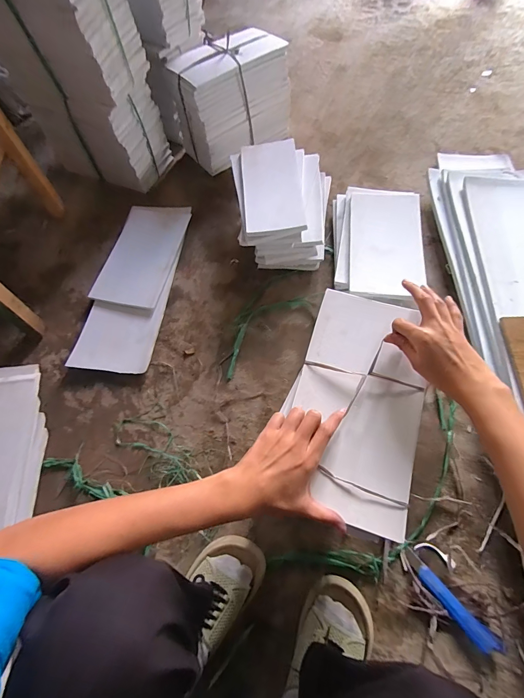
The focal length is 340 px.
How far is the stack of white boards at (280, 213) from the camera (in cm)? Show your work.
Opposite edges: (282, 140), (282, 269)
Physical span parallel to the image plane ≈ 30.9 cm
Apparent span = 269 - 140 = 129 px
Distance = focal length × physical span / apparent span = 340 × 30.9 / 129 = 81.4 cm
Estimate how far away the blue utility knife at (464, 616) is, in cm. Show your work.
Opposite edges: (418, 568), (502, 652)
Physical span parallel to the image plane ≈ 17.8 cm
Apparent span = √((502 - 418)² + (652 - 568)²) = 119 px
Distance = focal length × physical span / apparent span = 340 × 17.8 / 119 = 50.9 cm
